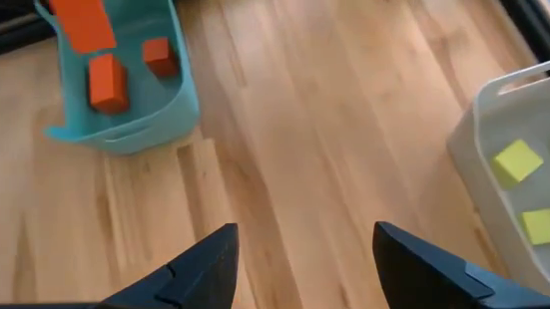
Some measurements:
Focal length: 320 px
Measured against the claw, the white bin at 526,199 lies right.
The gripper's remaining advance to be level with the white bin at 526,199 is 188 mm.
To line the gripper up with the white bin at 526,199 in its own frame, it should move 228 mm to the right and 71 mm down.
